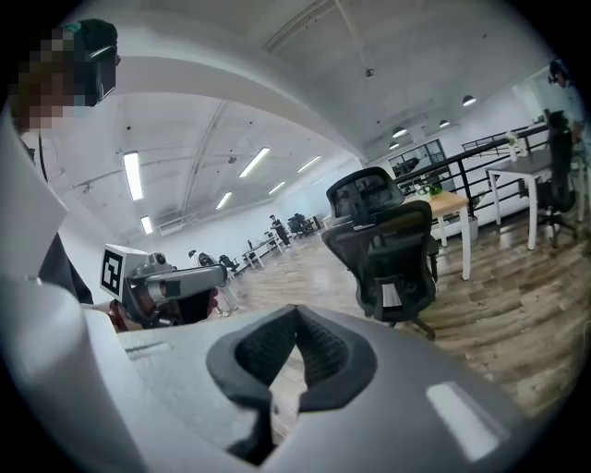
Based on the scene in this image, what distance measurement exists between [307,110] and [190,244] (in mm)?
6063

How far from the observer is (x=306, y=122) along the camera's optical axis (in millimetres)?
1529

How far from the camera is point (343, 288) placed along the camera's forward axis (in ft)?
6.115

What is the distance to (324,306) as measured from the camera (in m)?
1.693

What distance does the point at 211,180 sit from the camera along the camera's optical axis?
14.405ft

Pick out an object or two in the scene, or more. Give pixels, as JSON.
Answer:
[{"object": "desk", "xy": [455, 202]}]

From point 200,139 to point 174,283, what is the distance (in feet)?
11.547

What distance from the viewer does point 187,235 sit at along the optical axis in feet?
16.231

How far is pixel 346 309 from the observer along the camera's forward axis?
1.442 meters

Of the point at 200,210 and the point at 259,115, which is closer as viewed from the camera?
the point at 259,115

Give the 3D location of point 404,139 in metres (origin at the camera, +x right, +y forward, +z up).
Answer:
(5.616, 5.337, 5.033)

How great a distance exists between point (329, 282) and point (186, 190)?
461.0 cm

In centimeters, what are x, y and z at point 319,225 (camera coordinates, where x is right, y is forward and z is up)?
(109.7, 642.1, 44.0)

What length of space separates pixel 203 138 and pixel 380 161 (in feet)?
28.316

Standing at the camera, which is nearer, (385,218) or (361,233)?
(385,218)

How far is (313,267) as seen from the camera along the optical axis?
304.5 cm

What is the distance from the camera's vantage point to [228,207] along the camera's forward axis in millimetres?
6001

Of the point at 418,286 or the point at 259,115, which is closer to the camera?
the point at 418,286
